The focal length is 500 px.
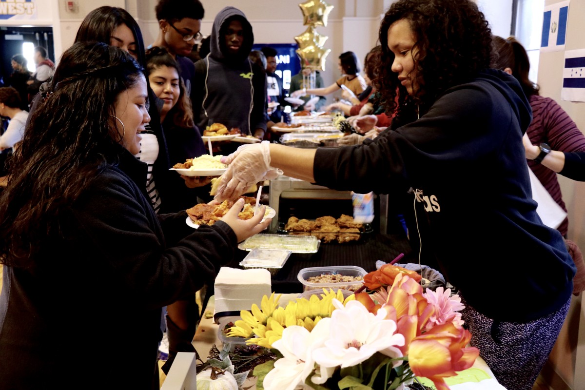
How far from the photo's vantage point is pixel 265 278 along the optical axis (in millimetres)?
1550

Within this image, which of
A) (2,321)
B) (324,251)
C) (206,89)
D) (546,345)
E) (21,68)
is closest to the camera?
(2,321)

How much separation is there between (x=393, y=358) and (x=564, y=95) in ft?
7.68

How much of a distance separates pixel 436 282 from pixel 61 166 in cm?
116

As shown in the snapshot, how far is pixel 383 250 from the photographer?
2.26 metres

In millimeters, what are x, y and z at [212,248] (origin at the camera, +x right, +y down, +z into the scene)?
(-200, 133, 1246)

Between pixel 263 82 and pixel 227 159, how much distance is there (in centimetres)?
277

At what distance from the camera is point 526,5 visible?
13.1 feet

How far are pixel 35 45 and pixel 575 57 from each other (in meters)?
11.3

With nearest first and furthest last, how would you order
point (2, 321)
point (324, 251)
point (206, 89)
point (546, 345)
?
1. point (2, 321)
2. point (546, 345)
3. point (324, 251)
4. point (206, 89)

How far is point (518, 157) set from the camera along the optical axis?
136cm

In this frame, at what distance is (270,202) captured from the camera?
262 centimetres

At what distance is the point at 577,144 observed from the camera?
7.52 ft

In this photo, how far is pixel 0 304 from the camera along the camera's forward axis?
1.24m

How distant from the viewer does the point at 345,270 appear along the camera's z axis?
186 centimetres

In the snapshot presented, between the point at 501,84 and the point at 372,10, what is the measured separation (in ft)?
31.2

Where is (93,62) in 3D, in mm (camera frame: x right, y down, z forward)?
(-473, -314, 1188)

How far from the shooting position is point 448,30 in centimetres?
133

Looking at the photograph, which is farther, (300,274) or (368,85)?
(368,85)

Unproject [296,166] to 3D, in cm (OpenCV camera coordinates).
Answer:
(1, -8, 135)

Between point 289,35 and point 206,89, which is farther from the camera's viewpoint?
point 289,35

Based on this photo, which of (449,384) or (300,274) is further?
(300,274)

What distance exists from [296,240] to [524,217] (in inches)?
44.1
